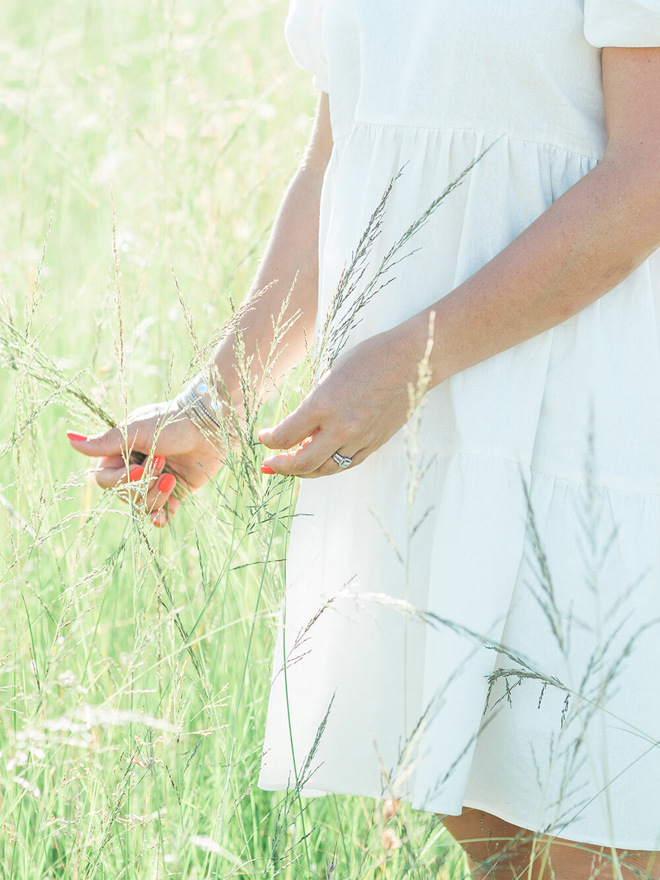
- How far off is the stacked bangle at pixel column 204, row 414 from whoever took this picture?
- 128.4 cm.
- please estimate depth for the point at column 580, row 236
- 111.5 cm.
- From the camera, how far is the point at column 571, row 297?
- 113.6 cm.
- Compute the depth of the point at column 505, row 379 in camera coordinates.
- 118.2 cm.
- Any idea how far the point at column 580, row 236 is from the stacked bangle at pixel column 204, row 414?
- 38.6 cm.
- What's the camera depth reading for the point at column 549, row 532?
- 117.8 cm.
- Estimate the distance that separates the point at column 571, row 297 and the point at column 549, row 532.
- 20.0 cm.
